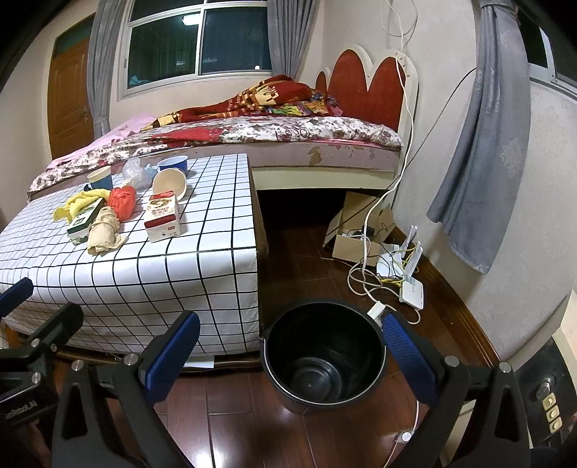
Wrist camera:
> What is the distance between the camera and the spot at (135, 280)? (Unit: inches)
9.8 inches
> Check whether the distance from the camera to the spot at (260, 75) exceeds 30 inches.
yes
> what is distance of the spot at (346, 198) to the camera
(Unit: inches)
41.6 inches
> Depth ordering question: the spot at (452, 122) in front of the spot at (180, 287) relative to the camera?
no
